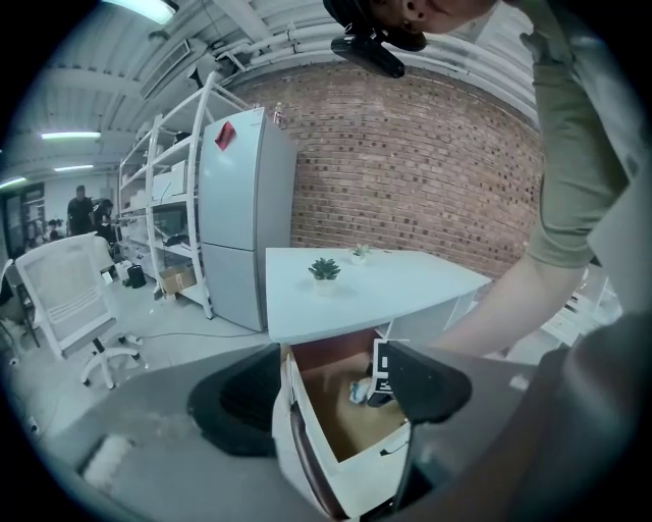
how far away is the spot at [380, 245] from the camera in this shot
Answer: 47.8 inches, roughly.
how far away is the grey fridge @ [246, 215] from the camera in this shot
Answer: 30.7 inches, roughly.
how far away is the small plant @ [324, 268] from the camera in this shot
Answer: 13.6 inches, roughly.
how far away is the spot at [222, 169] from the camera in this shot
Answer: 28.1 inches, roughly.
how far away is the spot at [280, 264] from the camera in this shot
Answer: 21.1 inches, roughly.
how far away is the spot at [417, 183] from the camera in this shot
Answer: 39.4 inches, roughly.
